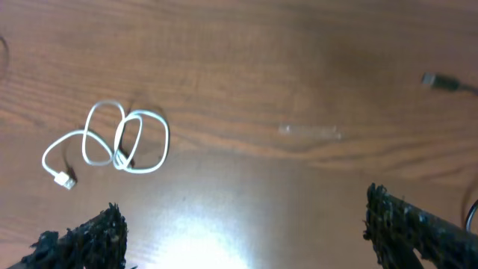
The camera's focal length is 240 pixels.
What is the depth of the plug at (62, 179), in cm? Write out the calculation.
Actual size ≈ 2.8 cm
Endpoints: (57, 175), (73, 186)
Size in the image = √((73 − 57)² + (186 − 175)²) = 19 px
Distance = focal length × actual size / size in the image = 240 × 2.8 / 19 = 35.4 cm
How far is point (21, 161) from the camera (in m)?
0.383
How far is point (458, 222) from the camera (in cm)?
30.4
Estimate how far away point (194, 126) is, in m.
0.354
